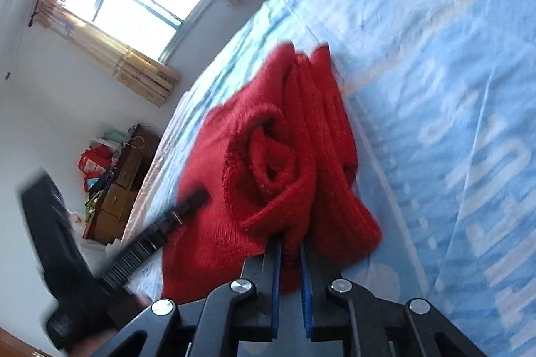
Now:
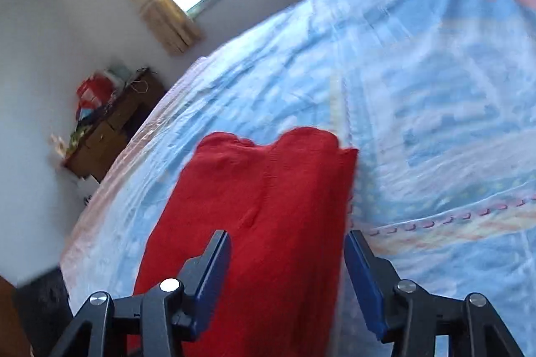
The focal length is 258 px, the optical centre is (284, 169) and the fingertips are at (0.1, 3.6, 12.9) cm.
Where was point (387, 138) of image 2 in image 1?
[348, 33]
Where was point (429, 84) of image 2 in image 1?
out of view
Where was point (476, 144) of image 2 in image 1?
out of view
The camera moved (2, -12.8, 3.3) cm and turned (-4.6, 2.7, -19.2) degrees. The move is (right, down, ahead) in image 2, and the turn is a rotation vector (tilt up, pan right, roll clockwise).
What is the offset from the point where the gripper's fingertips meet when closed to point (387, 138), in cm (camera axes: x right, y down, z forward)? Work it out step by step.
In image 1: (348, 33)
Lens distortion: too large to triangulate
Estimated depth: about 23.7 cm
Right of the camera: about 10.0 cm
Down from the camera: about -3.1 cm
From the fingertips = (right, down, depth) - fingertips = (10.0, -3.1, 23.7) - (0.1, 3.6, 12.9) = (9.9, -6.7, 10.8) cm
Between the fingers? no
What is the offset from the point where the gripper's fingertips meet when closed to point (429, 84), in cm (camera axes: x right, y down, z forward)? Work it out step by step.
In image 1: out of view, so can't triangulate
Estimated depth: about 24.7 cm
Right of the camera: about 16.4 cm
Down from the camera: about -9.6 cm
From the fingertips = (right, down, depth) - fingertips = (16.4, -9.6, 24.7) - (0.1, 3.6, 12.9) = (16.3, -13.2, 11.8) cm
Between the fingers? no
